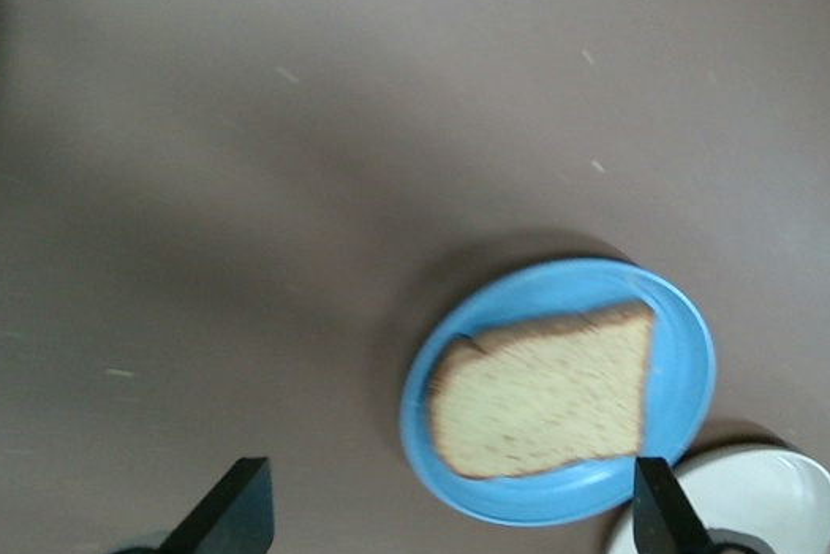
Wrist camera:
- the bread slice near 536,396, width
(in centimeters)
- 13.9 centimeters
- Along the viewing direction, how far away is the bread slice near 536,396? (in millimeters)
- 374 millimeters
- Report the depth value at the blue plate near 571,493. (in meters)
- 0.427 meters
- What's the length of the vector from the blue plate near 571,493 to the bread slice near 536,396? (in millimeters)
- 101 millimeters
